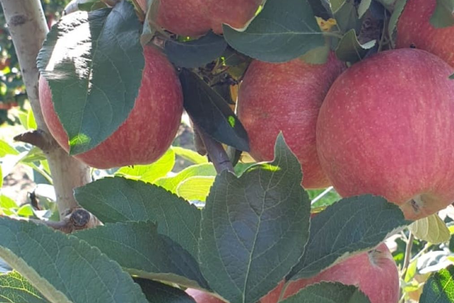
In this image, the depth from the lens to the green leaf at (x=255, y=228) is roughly 21.4 inches.
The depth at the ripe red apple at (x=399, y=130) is 22.7 inches.
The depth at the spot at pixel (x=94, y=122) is 22.3 inches.
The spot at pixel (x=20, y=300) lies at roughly 22.1 inches from the camera.
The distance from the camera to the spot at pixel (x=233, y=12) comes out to 24.2 inches.
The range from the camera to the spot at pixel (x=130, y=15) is 24.2 inches.
